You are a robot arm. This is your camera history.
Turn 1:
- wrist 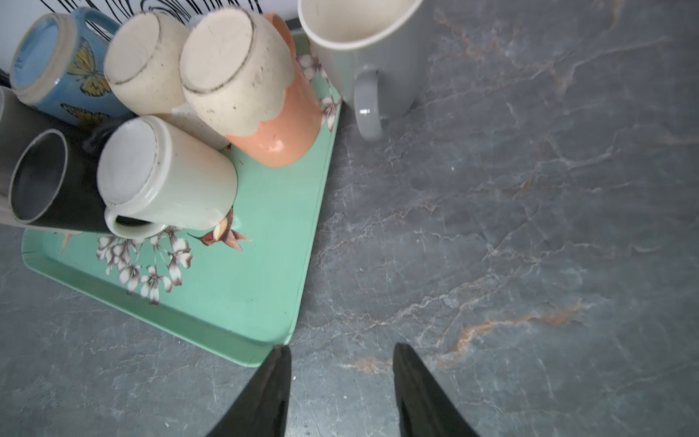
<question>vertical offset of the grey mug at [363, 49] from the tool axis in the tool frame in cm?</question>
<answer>10.5 up</answer>
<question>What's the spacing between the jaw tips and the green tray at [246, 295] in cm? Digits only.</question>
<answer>17.2</answer>
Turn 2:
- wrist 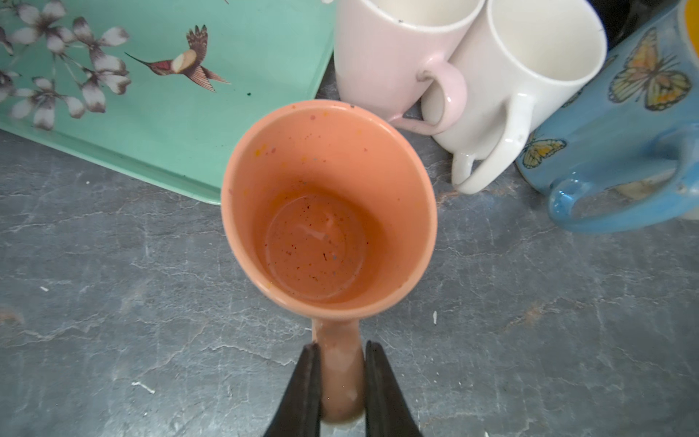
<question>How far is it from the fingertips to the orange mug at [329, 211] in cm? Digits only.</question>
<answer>9.0</answer>
